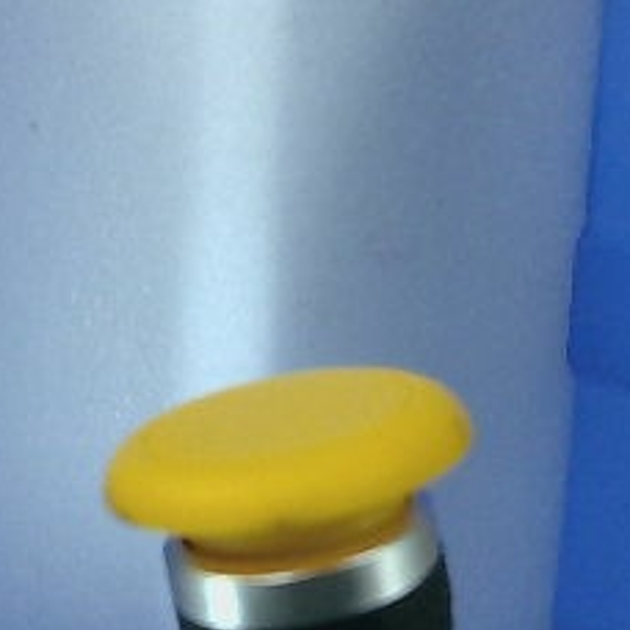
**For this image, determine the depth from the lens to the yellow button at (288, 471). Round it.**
Maybe 0.14 m.

